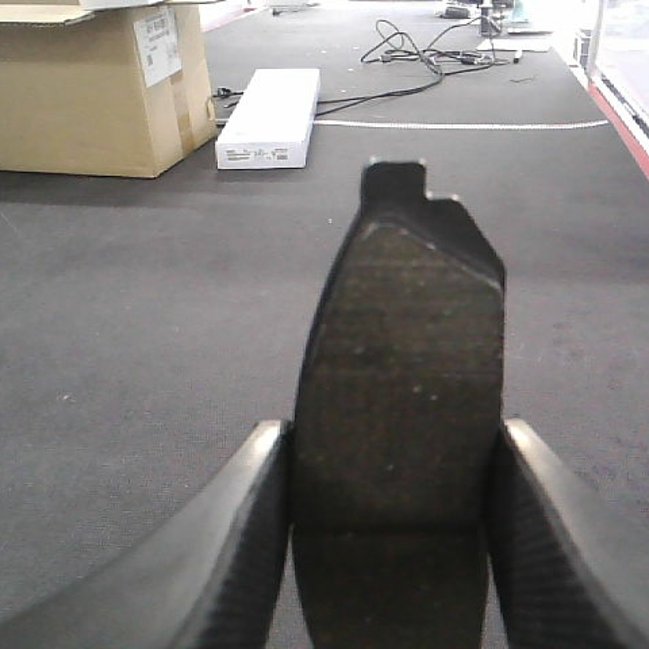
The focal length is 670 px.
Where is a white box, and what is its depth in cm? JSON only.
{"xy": [265, 134], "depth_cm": 107.7}
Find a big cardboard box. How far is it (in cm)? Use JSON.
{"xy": [88, 93], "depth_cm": 97.2}
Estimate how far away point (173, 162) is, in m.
1.075
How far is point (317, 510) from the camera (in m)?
0.131
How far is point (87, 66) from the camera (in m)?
0.951
